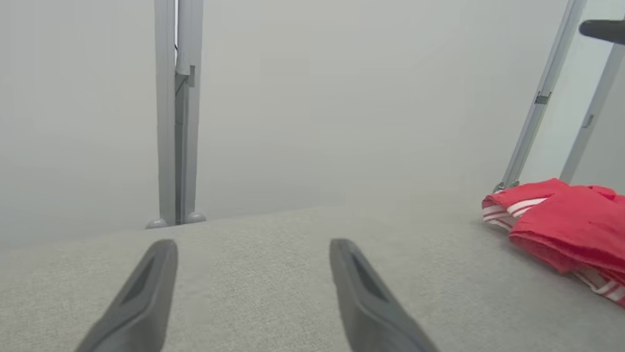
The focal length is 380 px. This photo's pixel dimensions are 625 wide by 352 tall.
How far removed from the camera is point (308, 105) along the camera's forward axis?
0.734m

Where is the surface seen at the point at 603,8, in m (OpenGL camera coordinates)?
(0.739, 0.428, -1.076)

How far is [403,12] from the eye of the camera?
77.2cm

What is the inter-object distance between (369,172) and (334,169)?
3.95 inches

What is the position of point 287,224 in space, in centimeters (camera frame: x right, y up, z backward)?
(-2.8, -5.3, -41.4)

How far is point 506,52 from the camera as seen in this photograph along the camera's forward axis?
98.0 centimetres

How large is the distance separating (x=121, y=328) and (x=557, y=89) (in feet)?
4.247

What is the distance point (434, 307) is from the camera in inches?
11.94

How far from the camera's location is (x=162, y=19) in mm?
541

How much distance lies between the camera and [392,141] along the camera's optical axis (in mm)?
887

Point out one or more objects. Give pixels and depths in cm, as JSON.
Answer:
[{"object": "pale upright post", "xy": [176, 73], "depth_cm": 58.4}]

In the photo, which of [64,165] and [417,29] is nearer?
[64,165]

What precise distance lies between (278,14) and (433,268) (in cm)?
47.2

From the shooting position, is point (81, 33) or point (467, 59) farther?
point (467, 59)

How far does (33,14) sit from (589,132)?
1.326m

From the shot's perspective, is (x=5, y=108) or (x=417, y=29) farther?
(x=417, y=29)

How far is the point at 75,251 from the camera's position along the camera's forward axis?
12.23 inches

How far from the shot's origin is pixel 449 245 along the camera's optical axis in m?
0.419
